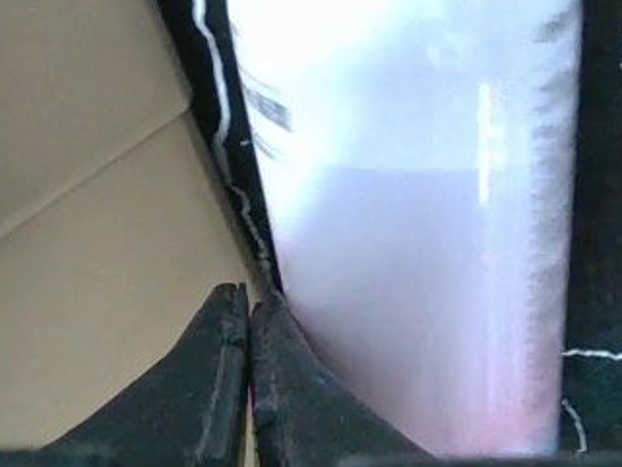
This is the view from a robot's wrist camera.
Relative to the camera, the surface at (332,66) sits at a depth of 9 centimeters.
The estimated depth of the surface at (471,31) from the camera is 9 centimeters.
A string stretched from the surface at (214,316) to the surface at (367,18) would measure 6 centimeters.
The surface at (4,130) has a depth from the camera of 14 centimeters.
